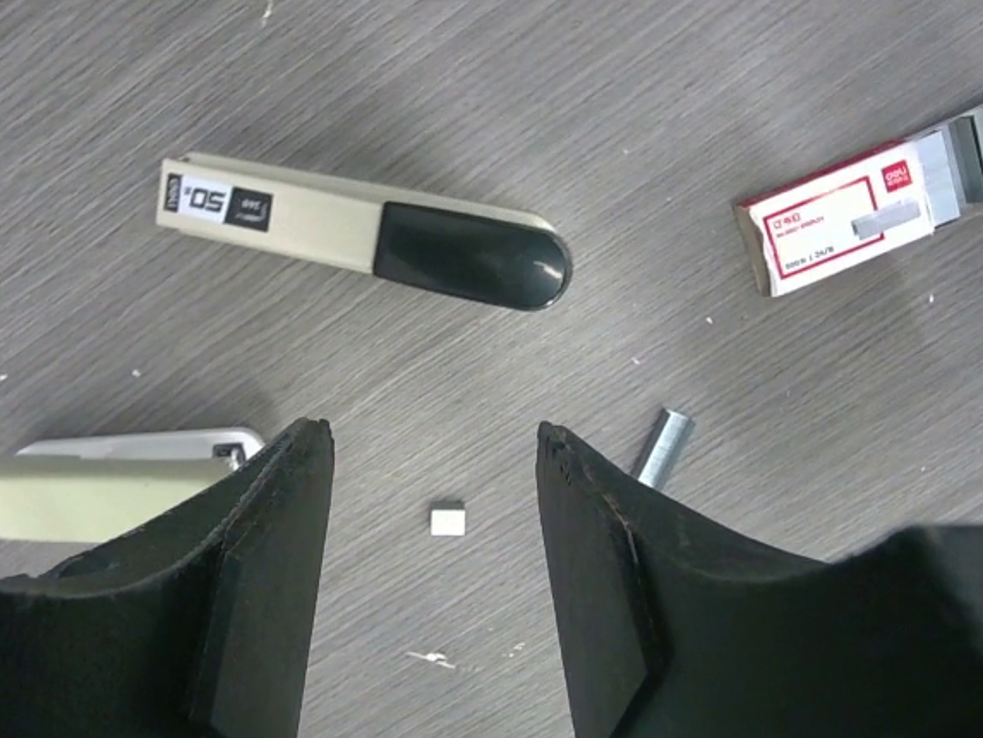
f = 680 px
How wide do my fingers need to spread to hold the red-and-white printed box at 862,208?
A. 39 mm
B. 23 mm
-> A
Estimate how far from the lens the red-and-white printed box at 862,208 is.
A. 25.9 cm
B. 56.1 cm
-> A
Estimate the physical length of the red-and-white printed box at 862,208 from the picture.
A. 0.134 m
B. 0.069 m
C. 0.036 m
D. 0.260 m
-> B
